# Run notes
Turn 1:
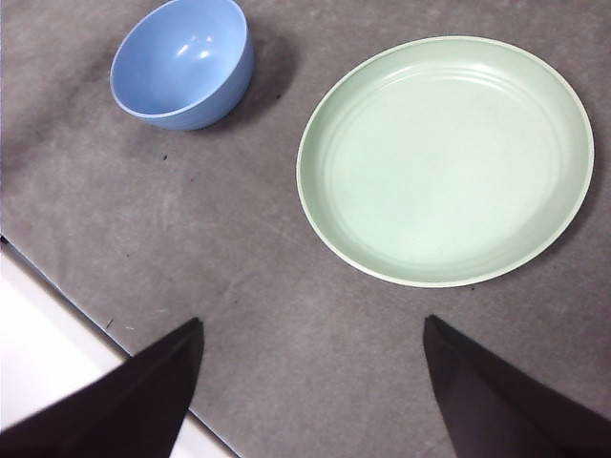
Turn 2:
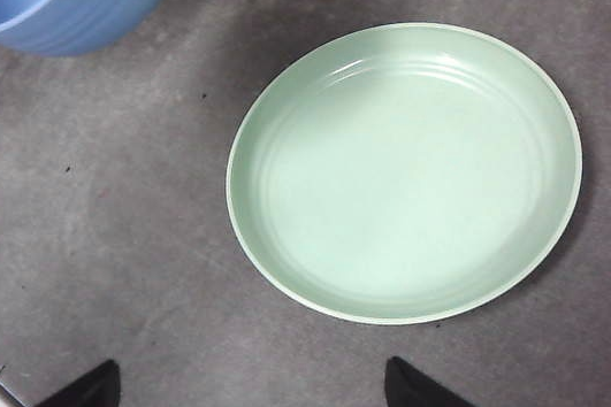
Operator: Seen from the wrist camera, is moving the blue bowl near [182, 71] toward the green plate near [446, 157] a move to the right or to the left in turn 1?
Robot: Right
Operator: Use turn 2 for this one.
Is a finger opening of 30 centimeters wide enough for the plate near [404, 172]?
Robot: Yes
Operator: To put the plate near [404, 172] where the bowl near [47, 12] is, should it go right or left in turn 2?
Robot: Left
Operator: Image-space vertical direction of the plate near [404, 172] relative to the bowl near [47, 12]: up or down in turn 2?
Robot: Down
